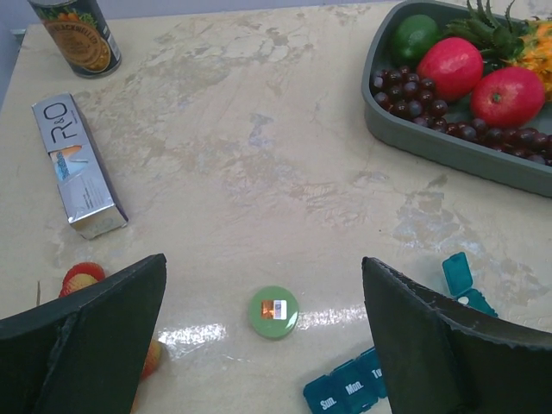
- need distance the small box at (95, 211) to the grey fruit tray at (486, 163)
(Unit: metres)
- roughly 0.43m
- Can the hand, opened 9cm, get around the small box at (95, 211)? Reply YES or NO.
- YES
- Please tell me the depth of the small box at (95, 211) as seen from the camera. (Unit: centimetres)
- About 34cm from the camera.
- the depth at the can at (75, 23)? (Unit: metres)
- It's roughly 0.42m from the lens.
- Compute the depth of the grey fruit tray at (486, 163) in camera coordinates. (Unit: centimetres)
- The camera is 38cm from the grey fruit tray at (486, 163).
